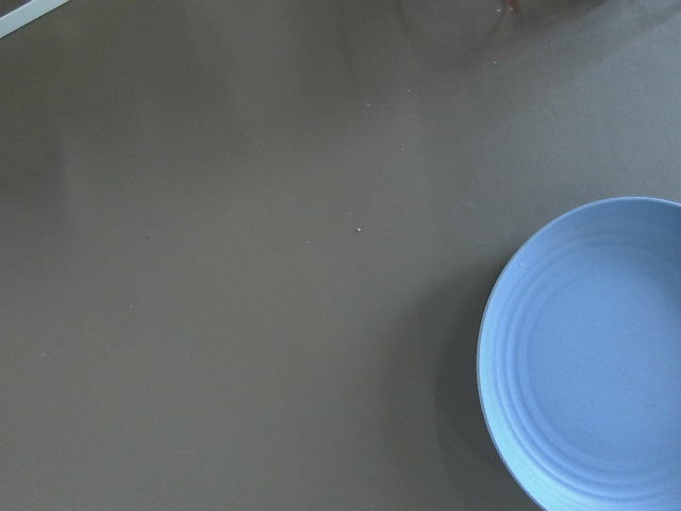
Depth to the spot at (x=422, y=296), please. 34.5 centimetres
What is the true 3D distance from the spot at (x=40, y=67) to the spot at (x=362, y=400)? 31.8 centimetres
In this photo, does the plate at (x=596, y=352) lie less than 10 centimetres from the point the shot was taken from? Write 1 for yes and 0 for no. 0
